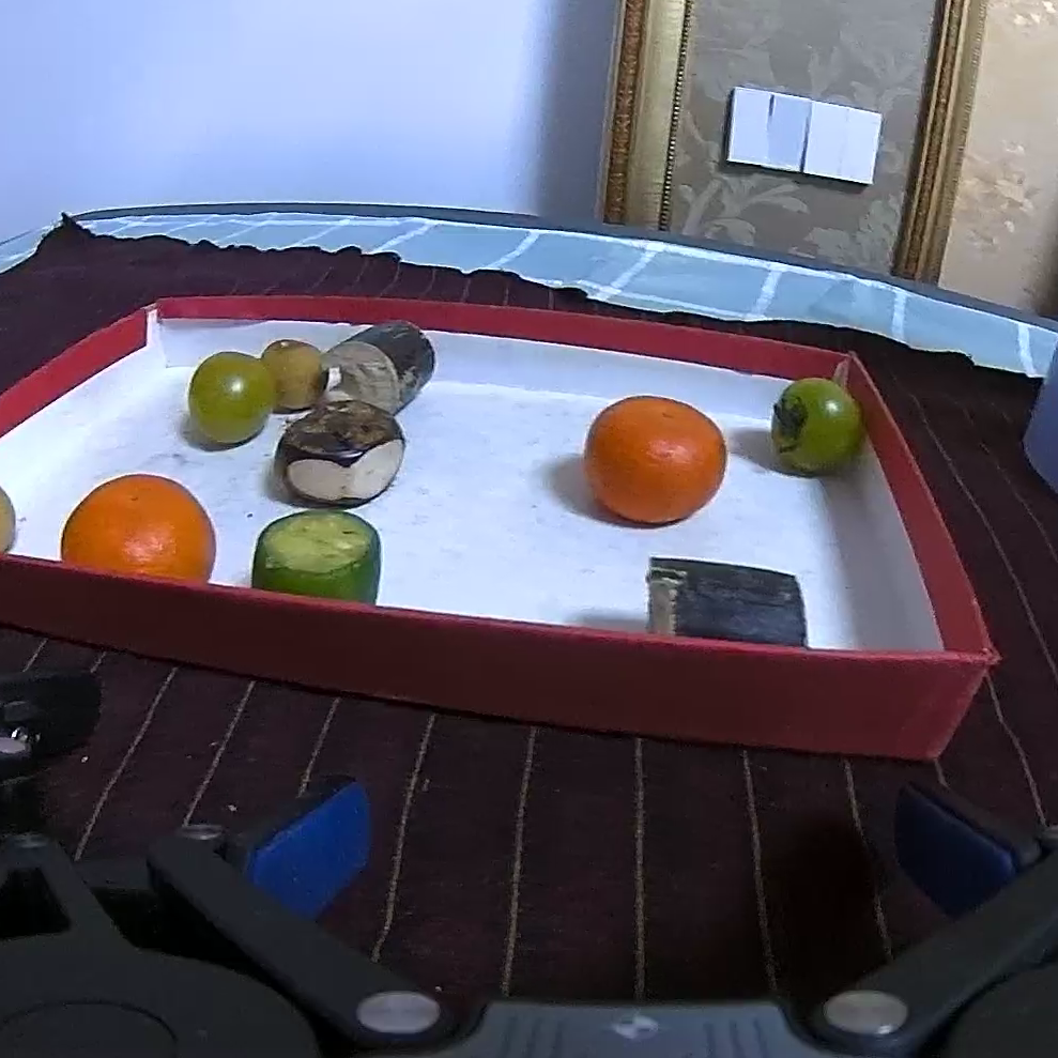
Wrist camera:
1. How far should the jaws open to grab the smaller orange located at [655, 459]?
To grasp the smaller orange located at [655, 459], the gripper must open about 42 millimeters.
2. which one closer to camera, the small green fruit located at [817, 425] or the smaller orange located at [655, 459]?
The nearer to the camera, of the small green fruit located at [817, 425] and the smaller orange located at [655, 459], is the smaller orange.
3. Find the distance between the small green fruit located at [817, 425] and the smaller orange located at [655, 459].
The 3D distance between the small green fruit located at [817, 425] and the smaller orange located at [655, 459] comes to 71 millimeters.
